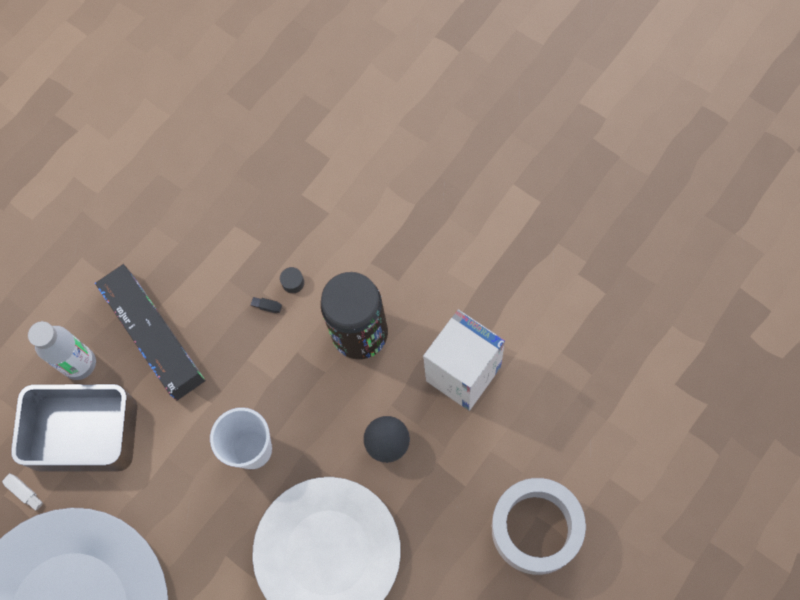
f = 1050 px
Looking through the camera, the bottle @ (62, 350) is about 1.26 meters away.
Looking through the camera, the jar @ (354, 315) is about 1.21 meters away.
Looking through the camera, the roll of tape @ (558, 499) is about 1.23 meters away.
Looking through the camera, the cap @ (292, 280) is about 1.35 meters away.
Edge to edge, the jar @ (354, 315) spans 0.07 meters.
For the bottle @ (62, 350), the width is 0.04 meters.
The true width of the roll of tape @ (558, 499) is 0.11 meters.
